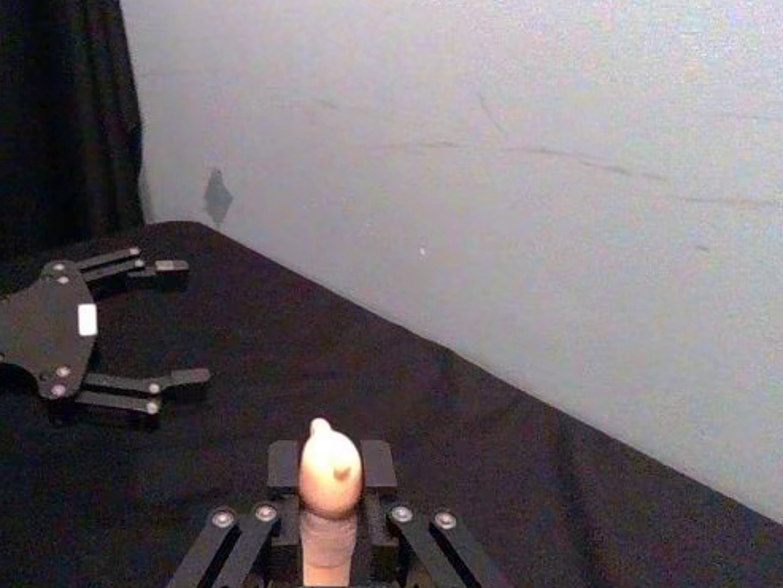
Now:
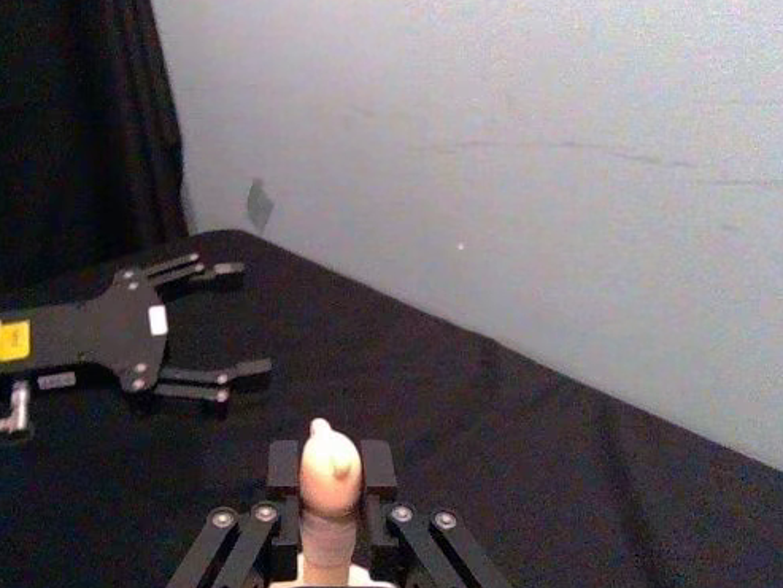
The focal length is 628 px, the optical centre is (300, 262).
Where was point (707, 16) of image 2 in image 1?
[690, 26]
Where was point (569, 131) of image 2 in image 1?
[541, 137]
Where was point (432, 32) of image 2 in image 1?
[406, 26]
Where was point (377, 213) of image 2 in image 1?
[338, 212]
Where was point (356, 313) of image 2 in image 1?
[311, 315]
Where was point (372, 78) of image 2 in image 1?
[341, 71]
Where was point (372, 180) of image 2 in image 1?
[335, 177]
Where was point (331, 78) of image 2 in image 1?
[298, 69]
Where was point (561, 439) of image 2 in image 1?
[516, 456]
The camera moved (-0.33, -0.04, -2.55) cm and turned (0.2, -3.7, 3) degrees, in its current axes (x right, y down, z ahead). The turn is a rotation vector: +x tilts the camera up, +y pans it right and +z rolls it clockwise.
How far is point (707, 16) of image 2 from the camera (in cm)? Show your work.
Same point in image 1: (690, 26)
Lens distortion: small
Corrected for the turn = (690, 26) rotated by (-0.2, 3.7, -3) degrees = (734, -4)
Parallax in x = 734 - 707 = 27 px
Pixels from centre = 734 - 300 = 434 px
Depth = (focal length × move right - pixels from centre × move ahead) / parallax = (628 × (-0.33) - 434 × (-2.55)) / 27 = (-207.24 - (-1106.7)) / 27 = 899.46 / 27 = 33.3 cm
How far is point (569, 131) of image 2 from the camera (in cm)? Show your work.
Same point in image 1: (541, 137)
Lens distortion: small
Corrected for the turn = (541, 137) rotated by (-0.2, 3.7, -3) degrees = (581, 122)
Parallax in x = 581 - 569 = 12 px
Pixels from centre = 581 - 300 = 281 px
Depth = (focal length × move right - pixels from centre × move ahead) / parallax = (628 × (-0.33) - 281 × (-2.55)) / 12 = (-207.24 - (-716.55)) / 12 = 509.31 / 12 = 42.4 cm
